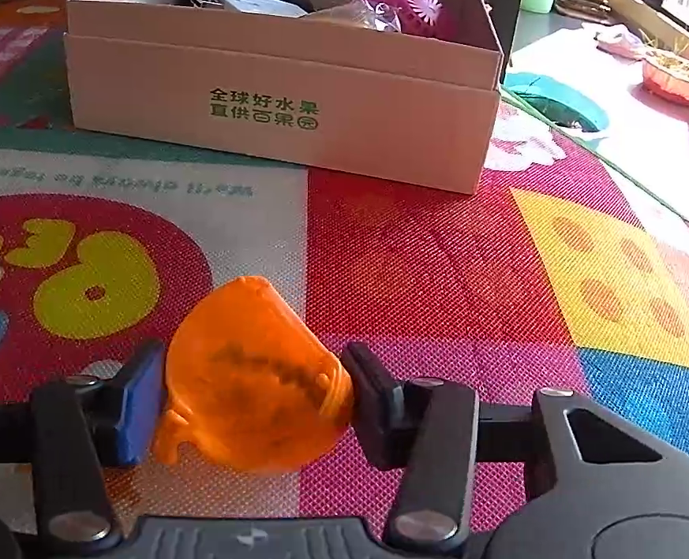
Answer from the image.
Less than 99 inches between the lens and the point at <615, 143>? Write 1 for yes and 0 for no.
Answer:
1
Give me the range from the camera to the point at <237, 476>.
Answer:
5.7 inches.
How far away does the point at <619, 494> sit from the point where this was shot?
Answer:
2.5 inches.
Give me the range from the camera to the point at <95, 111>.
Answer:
9.8 inches.
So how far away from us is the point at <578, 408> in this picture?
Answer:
3.5 inches.
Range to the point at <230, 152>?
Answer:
10.4 inches.
